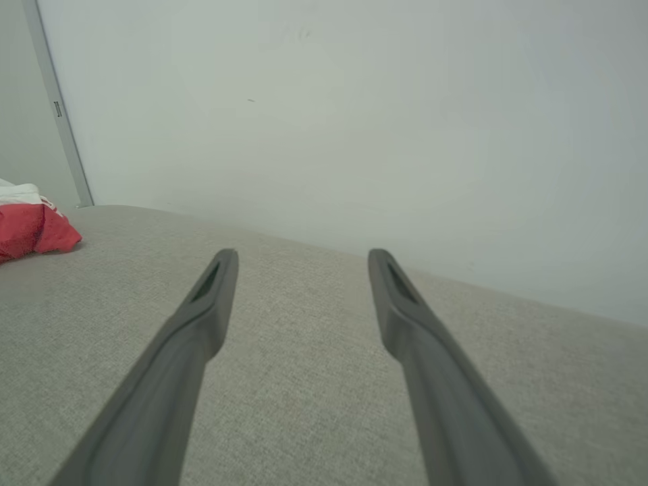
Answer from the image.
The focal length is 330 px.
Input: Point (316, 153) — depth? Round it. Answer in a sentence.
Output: Seen from the camera, point (316, 153) lies at a depth of 52 cm.
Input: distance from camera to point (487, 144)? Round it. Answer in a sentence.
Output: Point (487, 144) has a depth from the camera of 42 cm.
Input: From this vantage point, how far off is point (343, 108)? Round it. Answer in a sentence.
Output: From the lens, point (343, 108) is about 48 cm away.
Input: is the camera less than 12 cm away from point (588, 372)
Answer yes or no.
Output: no
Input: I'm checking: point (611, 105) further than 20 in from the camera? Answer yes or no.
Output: no
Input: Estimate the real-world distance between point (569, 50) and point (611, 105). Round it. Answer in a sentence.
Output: distance from point (569, 50) to point (611, 105) is roughly 7 cm
